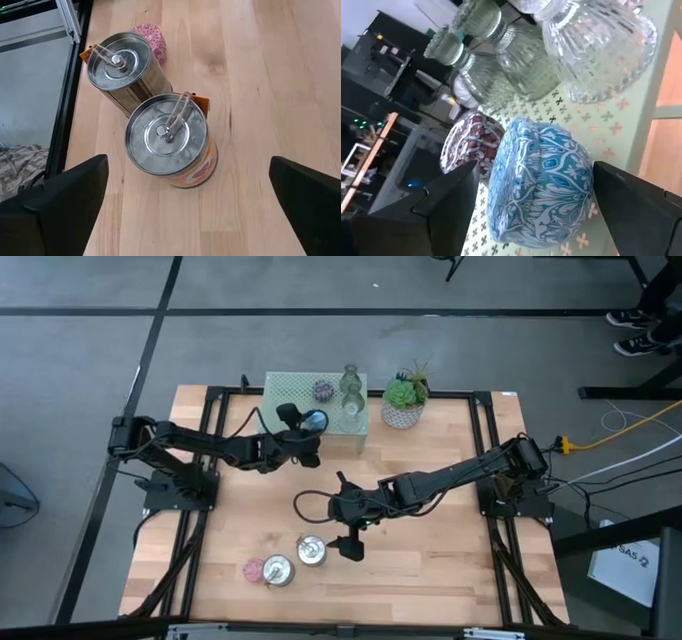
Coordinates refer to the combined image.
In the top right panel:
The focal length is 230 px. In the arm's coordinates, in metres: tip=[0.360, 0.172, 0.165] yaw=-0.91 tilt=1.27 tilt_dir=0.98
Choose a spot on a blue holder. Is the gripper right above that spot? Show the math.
Blue holder: pixel (540, 183)
Where the gripper would land: (535, 170)
Offset right in the picture ≈ 0.010 m
Offset up in the picture ≈ -0.017 m
Picture right, in the arm's axes = (cos(yaw), sin(yaw)) = (cos(-0.91), sin(-0.91)) = (0.614, -0.790)
Picture up, in the arm's axes = (-sin(yaw), cos(yaw)) = (0.790, 0.614)
Move = offset right × picture right + offset up × picture up = 0.010 × (0.614, -0.790) + (-0.017) × (0.790, 0.614) = (-0.007, -0.018) m
Target = tip + move = (0.360, 0.172) + (-0.007, -0.018) = (0.353, 0.154) m
Distance to move = √((-0.007)² + (-0.018)²) = 0.019 m
Lined up (within 0.02 m)? 0.019 < 0.02, so yes
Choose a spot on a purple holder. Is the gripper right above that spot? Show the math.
Purple holder: pixel (467, 140)
Where the gripper would land: (535, 170)
Offset right in the picture ≈ -0.068 m
Offset up in the picture ≈ 0.064 m
Picture right, in the arm's axes = (cos(yaw), sin(yaw)) = (cos(-0.91), sin(-0.91)) = (0.614, -0.790)
Picture up, in the arm's axes = (-sin(yaw), cos(yaw)) = (0.790, 0.614)
Move = offset right × picture right + offset up × picture up = -0.068 × (0.614, -0.790) + 0.064 × (0.790, 0.614) = (0.009, 0.093) m
Target = tip + move = (0.360, 0.172) + (0.009, 0.093) = (0.369, 0.265) m
Distance to move = √(0.009² + 0.093²) = 0.093 m
Lined up (within 0.02 m)? 0.093 ≥ 0.02, so no
